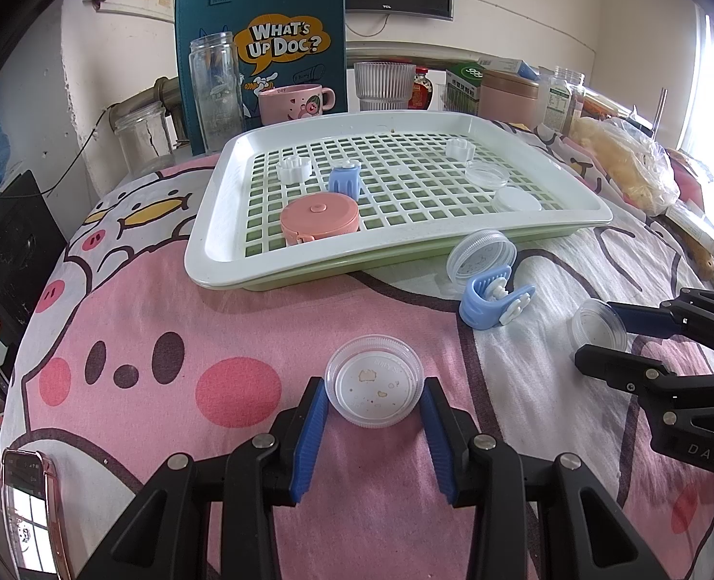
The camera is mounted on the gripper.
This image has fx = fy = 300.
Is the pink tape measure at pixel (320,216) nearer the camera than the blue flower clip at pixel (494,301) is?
No.
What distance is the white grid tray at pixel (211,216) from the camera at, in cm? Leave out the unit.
16.9
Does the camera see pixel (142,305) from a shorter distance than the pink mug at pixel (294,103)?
Yes.
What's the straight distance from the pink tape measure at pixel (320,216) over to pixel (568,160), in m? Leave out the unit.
0.388
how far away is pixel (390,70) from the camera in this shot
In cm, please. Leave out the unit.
32.5
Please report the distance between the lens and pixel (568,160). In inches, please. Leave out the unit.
12.7
